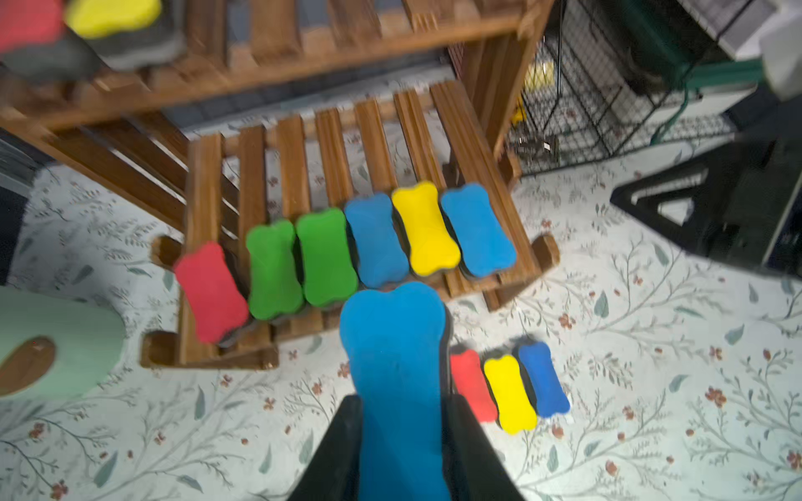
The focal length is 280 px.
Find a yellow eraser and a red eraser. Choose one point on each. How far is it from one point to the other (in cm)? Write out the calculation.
Yellow eraser: pixel (435, 254), depth: about 20.8 cm
Red eraser: pixel (218, 305), depth: about 20.0 cm
Gap in the image plane: about 15.9 cm
Depth gap = 20.8 - 20.0 = 0.8 cm
Straight-line distance = sqrt(gap in the image plane^2 + depth gap^2) = sqrt(15.9^2 + 0.8^2) = 15.9 cm
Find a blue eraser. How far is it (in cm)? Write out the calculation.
Location: (488, 249)
Edges: (462, 187), (495, 272)
Apparent size = sqrt((495 - 462)^2 + (272 - 187)^2) = 91 px
Real size: about 6.9 cm
Depth = focal length * real size / apparent size = 280 * 6.9 / 91 = 21.2 cm
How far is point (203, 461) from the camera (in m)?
0.312
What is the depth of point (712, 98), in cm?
39.7
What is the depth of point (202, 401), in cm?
33.4
